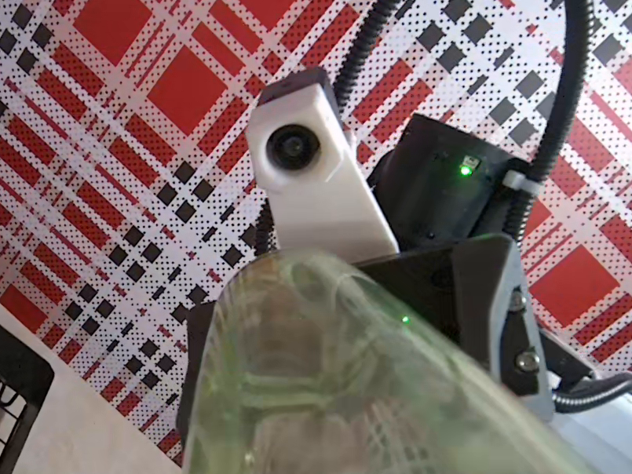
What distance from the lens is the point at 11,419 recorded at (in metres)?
0.46

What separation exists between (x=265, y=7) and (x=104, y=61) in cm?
19.3

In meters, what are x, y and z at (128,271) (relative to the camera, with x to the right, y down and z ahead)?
(-0.247, 0.042, 0.663)

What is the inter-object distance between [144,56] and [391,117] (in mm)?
289

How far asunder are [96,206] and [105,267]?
78 millimetres

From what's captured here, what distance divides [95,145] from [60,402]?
29.9 cm

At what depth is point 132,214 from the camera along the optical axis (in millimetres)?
647

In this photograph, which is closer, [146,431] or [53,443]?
[53,443]

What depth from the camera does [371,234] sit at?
24.2 centimetres

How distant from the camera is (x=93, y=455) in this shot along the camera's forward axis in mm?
536

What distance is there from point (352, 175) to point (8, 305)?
622 millimetres

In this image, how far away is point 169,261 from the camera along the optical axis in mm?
666

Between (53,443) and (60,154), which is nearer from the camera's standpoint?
(53,443)

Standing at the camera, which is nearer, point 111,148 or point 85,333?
point 111,148

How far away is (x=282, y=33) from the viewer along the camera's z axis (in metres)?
0.62

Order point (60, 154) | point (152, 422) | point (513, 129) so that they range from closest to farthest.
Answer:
point (60, 154)
point (513, 129)
point (152, 422)

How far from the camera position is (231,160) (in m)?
0.65

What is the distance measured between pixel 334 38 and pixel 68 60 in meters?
0.31

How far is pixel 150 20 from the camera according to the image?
23.64 inches

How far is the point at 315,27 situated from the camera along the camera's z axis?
622 millimetres

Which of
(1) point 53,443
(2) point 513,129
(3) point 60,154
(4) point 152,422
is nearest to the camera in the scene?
(1) point 53,443

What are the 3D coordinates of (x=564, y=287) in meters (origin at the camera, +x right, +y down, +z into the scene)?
(0.276, 0.061, 0.722)

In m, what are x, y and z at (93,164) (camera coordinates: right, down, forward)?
(-0.279, -0.088, 0.629)
